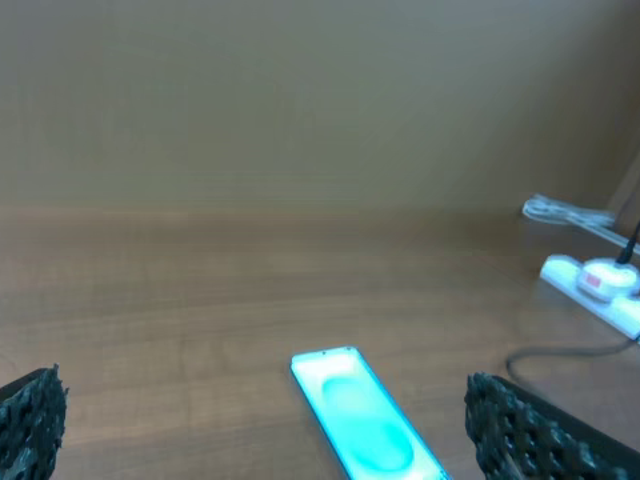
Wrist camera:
If you want to line up with the phone @ (x=382, y=448), is it a left or a right move? Tell me briefly. -> Looks like right.
How much further along its pointing direction must the tool tip go to reach the level of the phone @ (x=382, y=448)? Roughly is fine. Tell me briefly. -> 15 centimeters ahead.
Which way in the onboard image, up or down, gets the tool pointing at the phone @ (x=382, y=448)? Tell me briefly. -> Go down to aim at the phone @ (x=382, y=448).
